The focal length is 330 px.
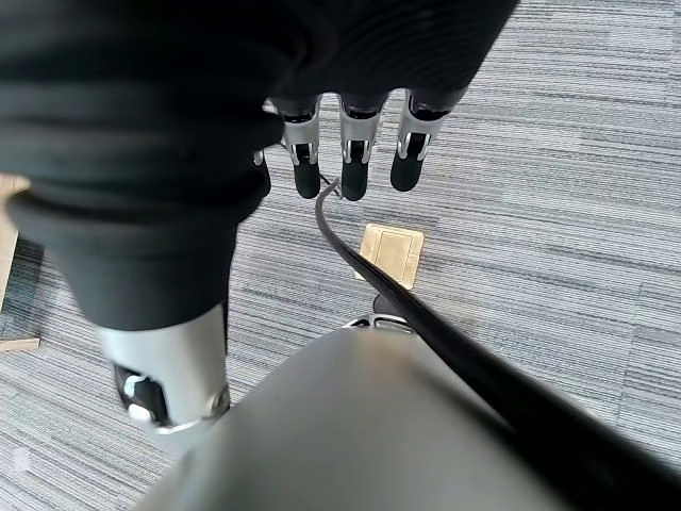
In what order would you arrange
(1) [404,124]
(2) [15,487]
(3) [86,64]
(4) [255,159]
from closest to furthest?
(3) [86,64]
(4) [255,159]
(1) [404,124]
(2) [15,487]

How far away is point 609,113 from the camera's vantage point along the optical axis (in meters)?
0.54

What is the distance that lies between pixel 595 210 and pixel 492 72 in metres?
0.29

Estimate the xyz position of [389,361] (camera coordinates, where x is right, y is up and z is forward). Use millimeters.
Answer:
(18, -25, 94)

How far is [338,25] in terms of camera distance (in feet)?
0.18

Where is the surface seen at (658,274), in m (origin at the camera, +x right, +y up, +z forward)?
(0.504, -0.004, 0.501)

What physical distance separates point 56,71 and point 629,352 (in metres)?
0.69

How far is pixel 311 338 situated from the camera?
0.61m

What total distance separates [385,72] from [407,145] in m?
0.10

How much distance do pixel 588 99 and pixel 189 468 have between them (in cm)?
73.4

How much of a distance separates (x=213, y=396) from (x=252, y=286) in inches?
23.84

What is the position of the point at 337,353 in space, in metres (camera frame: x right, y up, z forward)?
(0.004, -0.025, 0.102)

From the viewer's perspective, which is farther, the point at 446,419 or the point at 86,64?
the point at 446,419

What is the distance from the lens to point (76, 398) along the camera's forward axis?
773mm

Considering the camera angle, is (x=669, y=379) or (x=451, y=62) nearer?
(x=451, y=62)

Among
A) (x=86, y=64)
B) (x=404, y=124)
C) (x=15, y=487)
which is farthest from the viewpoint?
(x=15, y=487)

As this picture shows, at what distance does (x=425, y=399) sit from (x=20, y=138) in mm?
81

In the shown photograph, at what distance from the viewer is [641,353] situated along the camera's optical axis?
498 mm

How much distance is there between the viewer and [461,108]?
59.3 cm

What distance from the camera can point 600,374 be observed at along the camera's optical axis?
20.07 inches

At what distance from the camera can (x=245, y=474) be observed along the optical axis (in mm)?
63

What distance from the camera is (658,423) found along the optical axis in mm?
483

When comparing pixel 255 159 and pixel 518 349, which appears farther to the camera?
pixel 518 349
